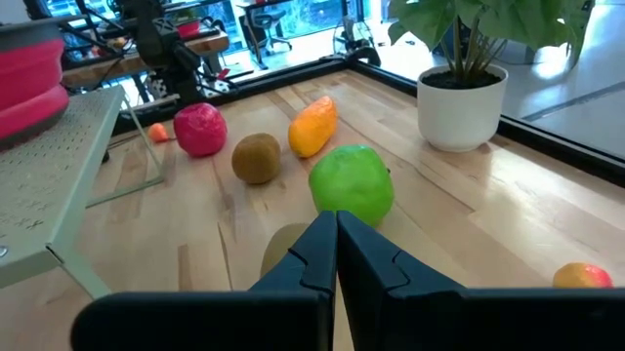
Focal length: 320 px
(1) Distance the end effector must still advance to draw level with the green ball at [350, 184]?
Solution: 14.7 cm.
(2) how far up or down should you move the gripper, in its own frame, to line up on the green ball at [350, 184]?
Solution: 4.5 cm down.
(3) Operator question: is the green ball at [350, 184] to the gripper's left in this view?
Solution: No.
